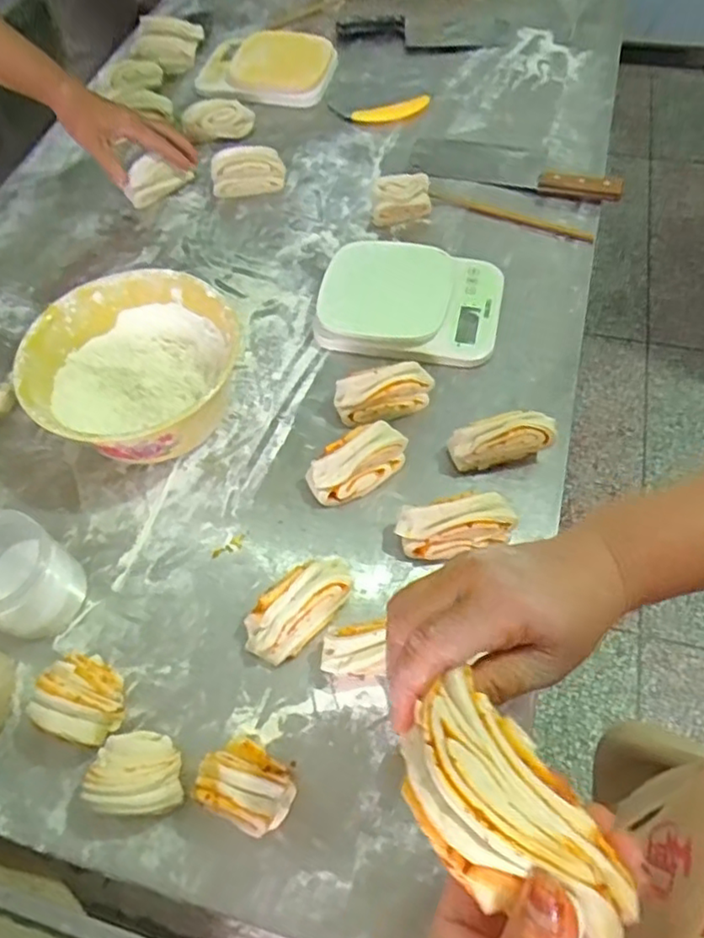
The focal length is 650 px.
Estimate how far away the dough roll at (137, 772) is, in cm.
47.6
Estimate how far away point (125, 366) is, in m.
0.595
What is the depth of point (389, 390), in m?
0.628
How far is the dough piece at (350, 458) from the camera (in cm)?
60.8
